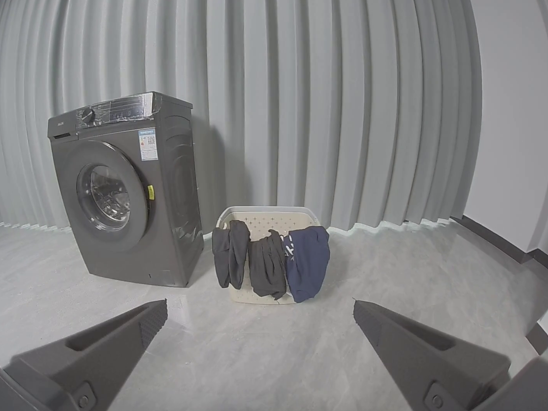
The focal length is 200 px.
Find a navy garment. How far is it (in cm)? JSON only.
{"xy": [306, 246], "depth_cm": 63.0}
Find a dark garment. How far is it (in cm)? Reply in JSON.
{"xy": [264, 252], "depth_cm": 64.5}
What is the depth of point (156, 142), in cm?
63.5
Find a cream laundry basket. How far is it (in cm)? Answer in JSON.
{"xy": [285, 219], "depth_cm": 90.2}
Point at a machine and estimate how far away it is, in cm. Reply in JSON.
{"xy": [122, 155], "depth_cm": 61.3}
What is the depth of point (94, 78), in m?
1.005
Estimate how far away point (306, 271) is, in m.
0.642
